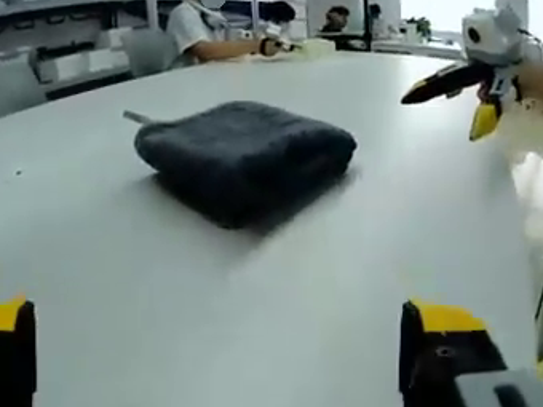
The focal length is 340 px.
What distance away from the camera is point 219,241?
269mm

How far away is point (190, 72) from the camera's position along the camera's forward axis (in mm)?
1166

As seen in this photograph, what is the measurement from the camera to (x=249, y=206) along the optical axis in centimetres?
29.4

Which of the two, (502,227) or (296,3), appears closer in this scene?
(502,227)

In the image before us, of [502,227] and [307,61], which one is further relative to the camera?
[307,61]

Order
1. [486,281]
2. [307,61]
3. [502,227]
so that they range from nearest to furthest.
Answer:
[486,281] < [502,227] < [307,61]

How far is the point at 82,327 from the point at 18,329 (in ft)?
0.383

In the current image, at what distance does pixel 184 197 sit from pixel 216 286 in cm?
13.6

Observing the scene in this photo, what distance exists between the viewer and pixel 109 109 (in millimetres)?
695

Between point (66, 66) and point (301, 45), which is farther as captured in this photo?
point (66, 66)

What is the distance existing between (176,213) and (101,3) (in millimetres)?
2890

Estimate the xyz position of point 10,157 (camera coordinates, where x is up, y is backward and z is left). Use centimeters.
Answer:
(6.4, -44.9, 44.8)

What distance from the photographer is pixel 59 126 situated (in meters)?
0.591

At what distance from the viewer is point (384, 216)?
0.957 feet

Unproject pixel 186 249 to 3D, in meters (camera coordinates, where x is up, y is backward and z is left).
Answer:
(-0.038, -0.258, 0.066)

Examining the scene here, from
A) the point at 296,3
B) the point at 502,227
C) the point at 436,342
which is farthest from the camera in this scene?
the point at 296,3

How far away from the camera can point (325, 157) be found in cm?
33.5

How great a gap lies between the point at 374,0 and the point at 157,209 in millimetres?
6503

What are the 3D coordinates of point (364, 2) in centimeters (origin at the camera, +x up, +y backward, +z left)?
(130.1, -188.7, -66.1)

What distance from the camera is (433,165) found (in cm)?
38.2

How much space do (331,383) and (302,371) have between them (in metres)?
0.017

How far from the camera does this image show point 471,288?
0.667ft

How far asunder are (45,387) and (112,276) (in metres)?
0.104
